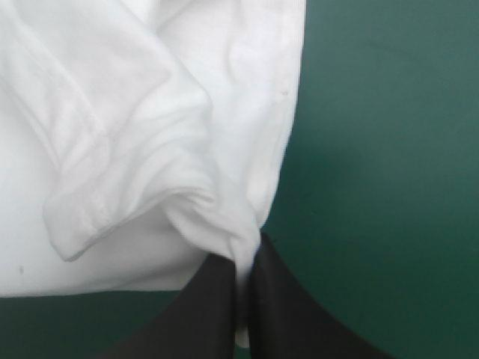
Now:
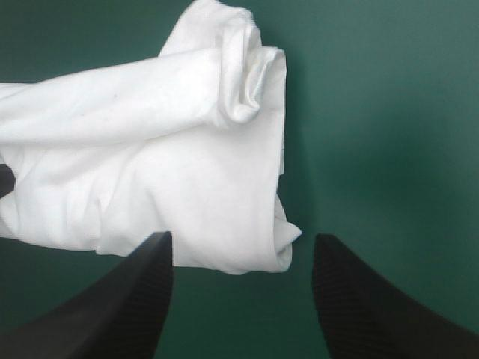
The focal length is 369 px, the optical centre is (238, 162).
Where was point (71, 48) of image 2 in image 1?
out of view
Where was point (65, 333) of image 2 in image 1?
on the gripper
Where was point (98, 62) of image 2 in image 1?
out of view
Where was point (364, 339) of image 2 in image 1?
on the gripper
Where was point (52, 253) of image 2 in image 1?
out of view
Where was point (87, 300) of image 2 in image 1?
on the gripper
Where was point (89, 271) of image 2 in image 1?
out of view
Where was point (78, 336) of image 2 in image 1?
on the gripper
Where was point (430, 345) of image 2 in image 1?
on the gripper
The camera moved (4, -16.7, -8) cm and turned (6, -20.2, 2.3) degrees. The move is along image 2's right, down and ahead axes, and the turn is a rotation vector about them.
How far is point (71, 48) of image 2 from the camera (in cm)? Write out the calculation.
In image 1: out of view, so can't triangulate
Estimated depth ≈ 29.7 cm
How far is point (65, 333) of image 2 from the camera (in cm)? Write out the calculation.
In image 1: it moves with the camera, so can't triangulate
Estimated depth ≈ 6.6 cm
